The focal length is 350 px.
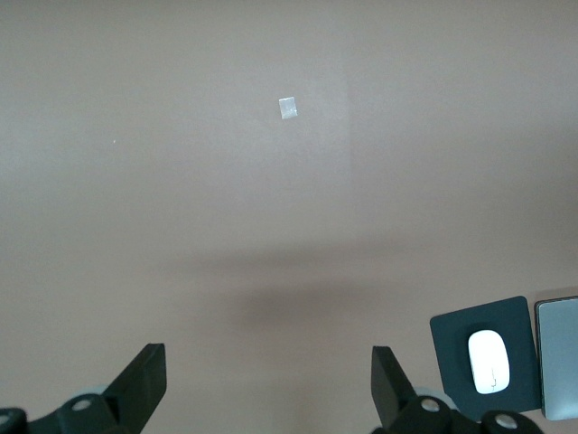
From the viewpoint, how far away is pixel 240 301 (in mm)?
583

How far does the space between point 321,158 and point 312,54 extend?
0.154 metres

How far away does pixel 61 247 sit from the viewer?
0.576m

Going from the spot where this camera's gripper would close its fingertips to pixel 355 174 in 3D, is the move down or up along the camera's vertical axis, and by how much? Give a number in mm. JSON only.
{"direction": "up", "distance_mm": 135}

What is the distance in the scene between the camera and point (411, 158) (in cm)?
54.2

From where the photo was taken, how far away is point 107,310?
59.1cm

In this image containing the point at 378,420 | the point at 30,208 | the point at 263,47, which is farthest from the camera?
the point at 378,420

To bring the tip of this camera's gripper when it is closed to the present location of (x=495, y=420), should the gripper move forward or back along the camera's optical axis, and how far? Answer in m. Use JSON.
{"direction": "back", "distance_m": 0.069}

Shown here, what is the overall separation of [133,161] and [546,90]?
2.108 ft

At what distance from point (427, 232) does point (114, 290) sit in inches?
20.71

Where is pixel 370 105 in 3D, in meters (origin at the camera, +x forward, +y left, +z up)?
(0.530, -0.120, 0.175)

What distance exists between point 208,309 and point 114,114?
346 mm

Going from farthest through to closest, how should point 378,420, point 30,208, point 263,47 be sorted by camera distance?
point 378,420, point 30,208, point 263,47

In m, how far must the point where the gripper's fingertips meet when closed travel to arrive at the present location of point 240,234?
0.410

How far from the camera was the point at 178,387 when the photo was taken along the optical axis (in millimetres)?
611

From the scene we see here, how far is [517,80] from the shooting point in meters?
0.520

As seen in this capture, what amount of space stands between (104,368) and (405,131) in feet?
2.111

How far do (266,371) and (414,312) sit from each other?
269 mm

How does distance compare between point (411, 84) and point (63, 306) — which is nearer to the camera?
point (411, 84)

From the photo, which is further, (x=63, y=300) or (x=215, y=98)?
(x=63, y=300)

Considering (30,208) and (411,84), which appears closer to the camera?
(411,84)

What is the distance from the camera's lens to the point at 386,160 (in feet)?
1.781

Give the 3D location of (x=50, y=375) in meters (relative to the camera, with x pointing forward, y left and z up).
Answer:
(0.613, 0.427, -0.273)

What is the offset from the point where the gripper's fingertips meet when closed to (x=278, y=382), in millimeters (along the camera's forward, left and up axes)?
(441, 13, -219)

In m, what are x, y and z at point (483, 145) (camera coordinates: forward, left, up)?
(0.536, -0.296, 0.117)

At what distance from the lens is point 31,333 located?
0.601 m

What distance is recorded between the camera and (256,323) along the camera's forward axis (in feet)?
1.933
